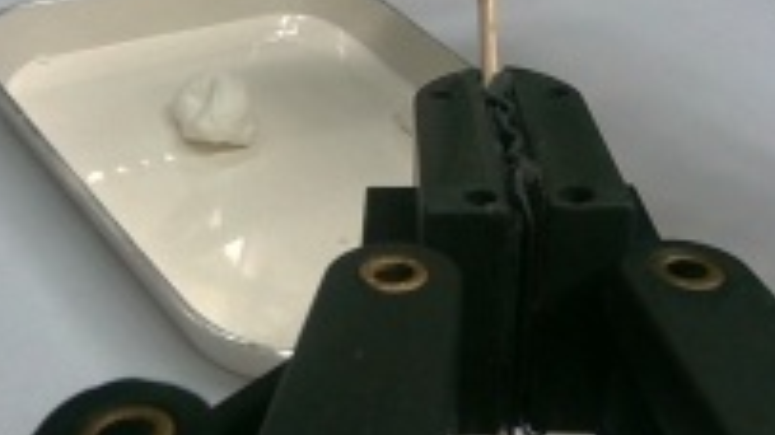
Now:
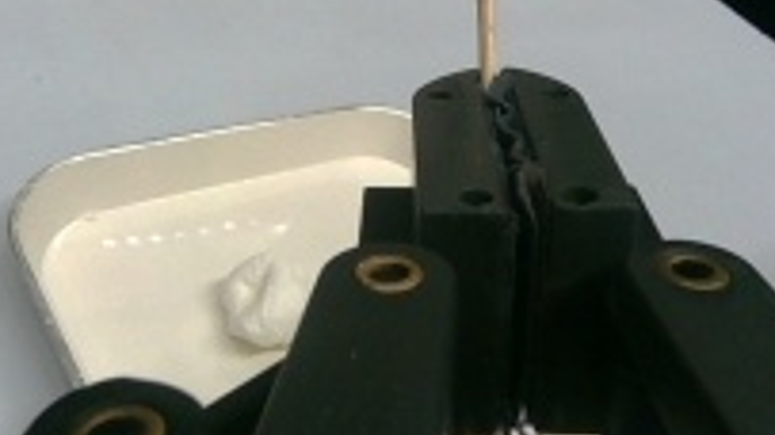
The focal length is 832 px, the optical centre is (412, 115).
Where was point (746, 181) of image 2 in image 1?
[634, 28]
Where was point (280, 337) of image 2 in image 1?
[231, 131]
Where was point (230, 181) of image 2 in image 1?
[169, 31]
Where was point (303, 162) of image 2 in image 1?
[233, 16]
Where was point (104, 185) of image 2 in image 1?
[55, 29]
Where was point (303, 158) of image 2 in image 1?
[233, 12]
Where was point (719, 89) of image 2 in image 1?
out of view
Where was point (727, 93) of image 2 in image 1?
out of view
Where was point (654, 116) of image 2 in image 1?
out of view
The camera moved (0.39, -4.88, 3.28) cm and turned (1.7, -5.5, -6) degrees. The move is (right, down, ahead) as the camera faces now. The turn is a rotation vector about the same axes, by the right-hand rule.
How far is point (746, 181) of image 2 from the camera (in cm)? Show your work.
Same point in image 1: (634, 28)
Lens distortion: small
Without the rotation = (634, 28) rotated by (-1.7, 5.5, 6) degrees = (728, 79)
Disparity in y = 79 − 181 = -102 px
Pixels from centre = 79 − 115 = -36 px
Depth = (focal length × move down − pixels from centre × move ahead) / disparity = (832 × (-4.88) − (-36) × 3.28) / (-102) = (-4060.16 − (-118.08)) / (-102) = -3942.08 / (-102) = 38.6 cm
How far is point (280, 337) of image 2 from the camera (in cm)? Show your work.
Same point in image 1: (231, 131)
Lens distortion: small
Without the rotation = (231, 131) rotated by (-1.7, 5.5, 6) degrees = (311, 141)
Disparity in y = 141 − 337 = -196 px
Pixels from centre = 141 − 115 = 26 px
Depth = (focal length × move down − pixels from centre × move ahead) / disparity = (832 × (-4.88) − 26 × 3.28) / (-196) = (-4060.16 − 85.28) / (-196) = -4145.44 / (-196) = 21.2 cm
